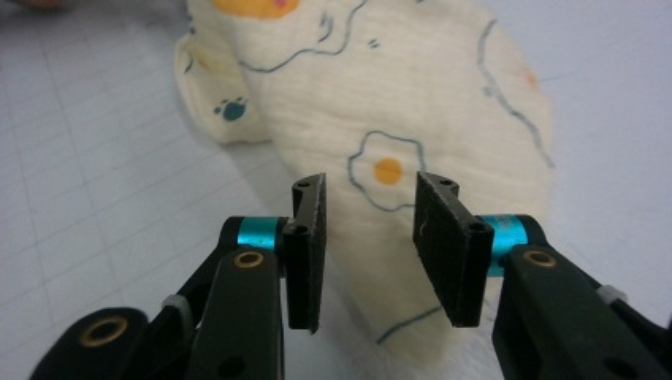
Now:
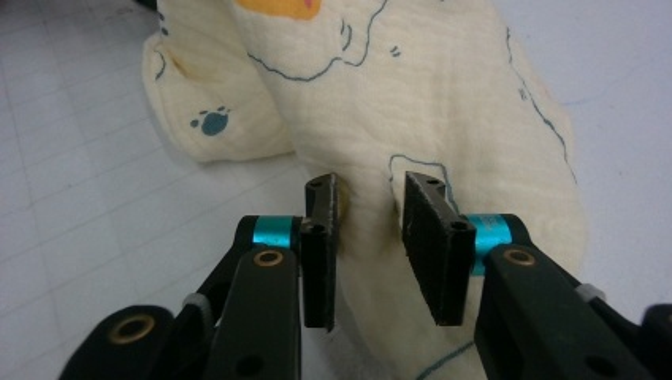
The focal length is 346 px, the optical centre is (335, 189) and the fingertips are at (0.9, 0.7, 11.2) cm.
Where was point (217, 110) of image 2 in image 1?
[237, 99]
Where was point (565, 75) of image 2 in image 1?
[543, 55]
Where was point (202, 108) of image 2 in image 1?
[223, 97]
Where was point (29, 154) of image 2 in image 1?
[81, 144]
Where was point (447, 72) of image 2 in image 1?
[422, 67]
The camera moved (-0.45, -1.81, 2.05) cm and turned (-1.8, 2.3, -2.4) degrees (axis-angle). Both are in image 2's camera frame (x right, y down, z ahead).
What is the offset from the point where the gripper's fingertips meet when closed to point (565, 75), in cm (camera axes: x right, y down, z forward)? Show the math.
In image 1: (543, 55)
Lens distortion: small
Corrected for the turn = (543, 55) rotated by (1.8, -2.3, 2.4) degrees = (532, 54)
Parallax in x = 532 − 565 = -33 px
Pixels from centre = 532 − 335 = 197 px
Depth = (focal length × move right − pixels from centre × move ahead) ÷ parallax = (346 × (-0.45) − 197 × 2.05) ÷ (-33) = (-155.7 − 403.85) ÷ (-33) = -559.55 ÷ (-33) = 17.0 cm
Right of the camera = (x − centre x) × depth ÷ focal length = (565 − 335) × 17.0 ÷ 346 = 11.3 cm
Down from the camera = (y − centre y) × depth ÷ focal length = (75 − 189) × 17.0 ÷ 346 = -5.6 cm
From the fingertips = (right, down, depth) − fingertips = (11.3, -5.6, 17.0) − (0.9, 0.7, 11.2) = (10.4, -6.3, 5.8) cm
Between the fingers? no
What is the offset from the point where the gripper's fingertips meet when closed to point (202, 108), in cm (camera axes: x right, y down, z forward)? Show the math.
In image 1: (223, 97)
Lens distortion: small
Corrected for the turn = (223, 97) rotated by (1.8, -2.3, 2.4) degrees = (211, 79)
Parallax in y = 79 − 108 = -29 px
Pixels from centre = 79 − 189 = -110 px
Depth = (focal length × move down − pixels from centre × move ahead) ÷ parallax = (346 × (-1.81) − (-110) × 2.05) ÷ (-29) = (-626.26 − (-225.5)) ÷ (-29) = -400.76 ÷ (-29) = 13.8 cm
Right of the camera = (x − centre x) × depth ÷ focal length = (202 − 335) × 13.8 ÷ 346 = -5.3 cm
Down from the camera = (y − centre y) × depth ÷ focal length = (108 − 189) × 13.8 ÷ 346 = -3.2 cm
From the fingertips = (right, down, depth) − fingertips = (-5.3, -3.2, 13.8) − (0.9, 0.7, 11.2) = (-6.2, -3.9, 2.6) cm
Between the fingers? no
